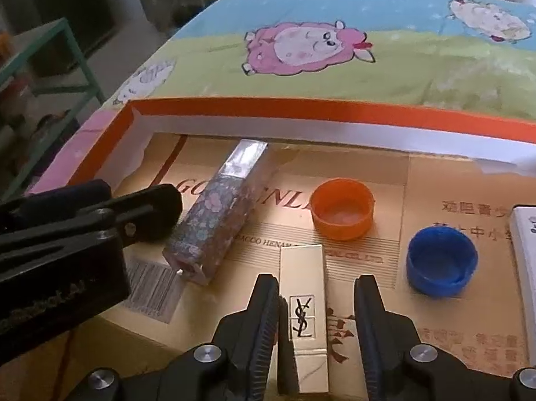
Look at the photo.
A curtain drawn across the picture starting from the right side would cover which first, the blue cap at 440,254 or the orange cap at 343,202?
Answer:
the blue cap
Which way does the blue cap at 440,254 slide in the picture if it's pulled away from the orange cap at 343,202, right or left?
Answer:
right
